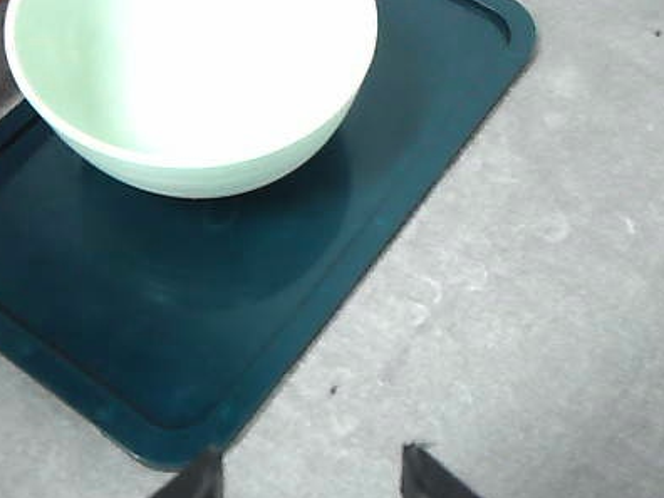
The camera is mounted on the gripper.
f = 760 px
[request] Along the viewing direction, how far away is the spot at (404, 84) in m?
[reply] 0.35
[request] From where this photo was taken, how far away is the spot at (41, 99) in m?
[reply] 0.26
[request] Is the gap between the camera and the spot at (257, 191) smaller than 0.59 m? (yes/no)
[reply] Yes.
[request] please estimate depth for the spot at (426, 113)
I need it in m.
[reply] 0.34
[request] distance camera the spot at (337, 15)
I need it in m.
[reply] 0.30
